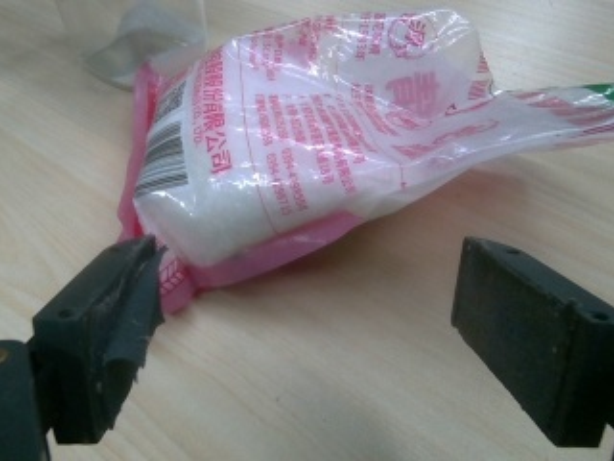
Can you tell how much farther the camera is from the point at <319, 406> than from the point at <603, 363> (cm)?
Roughly 7.1 cm.
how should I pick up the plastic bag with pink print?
Grip gently around the filled part and keep the loose, gathered end up so nothing spills.
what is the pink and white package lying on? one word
table
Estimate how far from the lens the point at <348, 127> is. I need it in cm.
About 15.2 cm.
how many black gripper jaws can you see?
two
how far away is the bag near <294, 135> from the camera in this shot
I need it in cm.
Depth: 14.3 cm.
